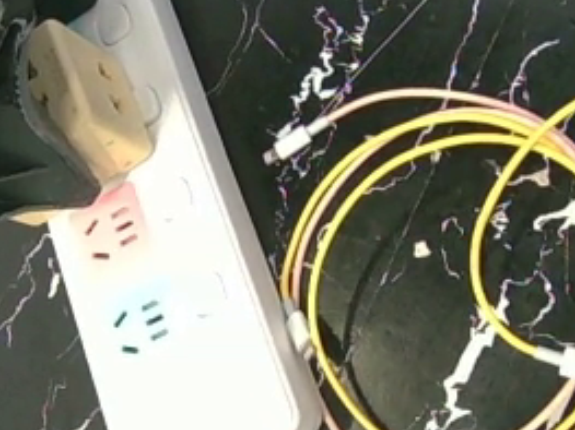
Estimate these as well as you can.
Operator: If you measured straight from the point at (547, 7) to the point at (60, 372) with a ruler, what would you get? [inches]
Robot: Around 9.8 in
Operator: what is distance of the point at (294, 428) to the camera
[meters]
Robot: Around 0.299 m
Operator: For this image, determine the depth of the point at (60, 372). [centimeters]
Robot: Around 37.6 cm
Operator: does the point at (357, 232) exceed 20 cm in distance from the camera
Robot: Yes
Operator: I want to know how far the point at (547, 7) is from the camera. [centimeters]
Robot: Around 33.0 cm
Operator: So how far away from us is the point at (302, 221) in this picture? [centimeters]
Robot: Around 34.3 cm
